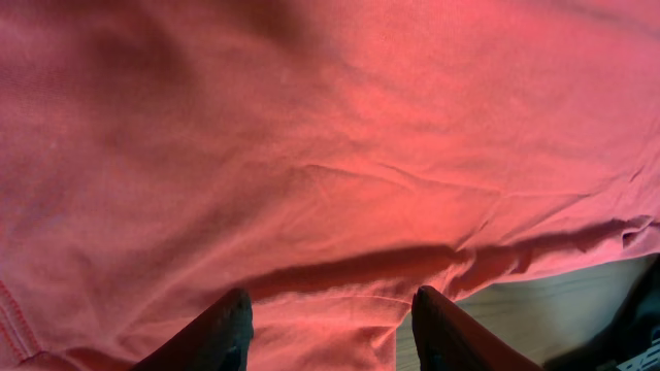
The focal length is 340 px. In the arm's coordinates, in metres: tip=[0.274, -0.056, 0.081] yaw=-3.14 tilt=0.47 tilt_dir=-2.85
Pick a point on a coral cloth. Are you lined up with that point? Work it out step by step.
Coral cloth: at (324, 154)
Spot straight below the gripper: (253, 200)
Offset right in the picture ≈ 0.040 m
Offset up in the picture ≈ 0.020 m
Picture right, in the arm's axes = (cos(yaw), sin(yaw)) = (cos(-3.14), sin(-3.14)) = (-1.000, -0.002)
Picture up, in the arm's axes = (-sin(yaw), cos(yaw)) = (0.002, -1.000)
Move = offset right · picture right + offset up · picture up = 0.040 · (-1.000, -0.002) + 0.020 · (0.002, -1.000) = (-0.040, -0.020) m
Target = tip + move = (0.274, -0.056) + (-0.040, -0.020) = (0.234, -0.076) m
Distance to move = √((-0.040)² + (-0.020)²) = 0.045 m
Lined up (within 0.02 m)? 0.045 ≥ 0.02, so no
